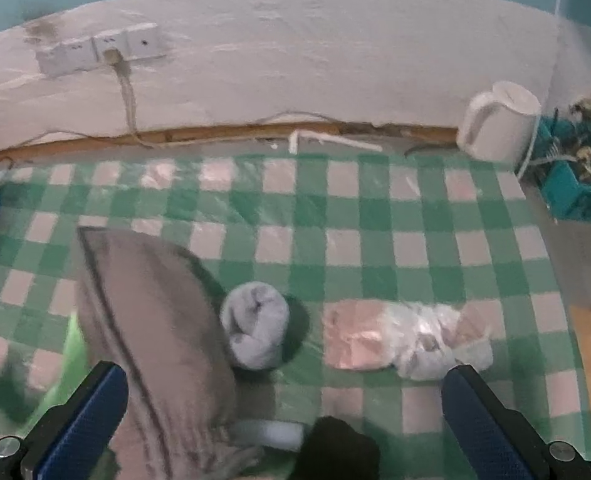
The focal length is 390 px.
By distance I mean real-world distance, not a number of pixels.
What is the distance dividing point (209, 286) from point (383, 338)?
0.148 m

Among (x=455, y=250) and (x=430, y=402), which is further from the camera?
(x=455, y=250)

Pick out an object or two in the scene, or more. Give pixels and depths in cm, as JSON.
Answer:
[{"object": "rolled pale blue sock", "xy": [256, 324], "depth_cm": 25.9}, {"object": "grey knit hat", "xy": [155, 349], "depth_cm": 20.4}, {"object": "white kettle", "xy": [500, 130], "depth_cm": 72.2}]

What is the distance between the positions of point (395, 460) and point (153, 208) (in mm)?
299

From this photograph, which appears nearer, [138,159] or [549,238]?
[138,159]

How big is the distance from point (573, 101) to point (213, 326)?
107.8 cm

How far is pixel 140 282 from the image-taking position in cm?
23.8

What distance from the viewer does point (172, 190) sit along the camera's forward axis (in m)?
0.357

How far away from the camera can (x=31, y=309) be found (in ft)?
0.934

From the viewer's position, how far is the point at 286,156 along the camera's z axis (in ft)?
1.206

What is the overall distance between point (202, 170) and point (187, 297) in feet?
0.508

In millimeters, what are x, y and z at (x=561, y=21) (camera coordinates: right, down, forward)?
(618, -515, 634)

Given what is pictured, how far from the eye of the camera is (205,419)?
18.7 cm

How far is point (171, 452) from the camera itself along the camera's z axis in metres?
0.165

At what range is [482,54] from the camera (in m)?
0.748

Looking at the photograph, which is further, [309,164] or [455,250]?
[309,164]

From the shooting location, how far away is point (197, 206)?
1.151 feet

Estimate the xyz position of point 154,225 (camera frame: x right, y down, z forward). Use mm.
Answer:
(-130, -14, 341)
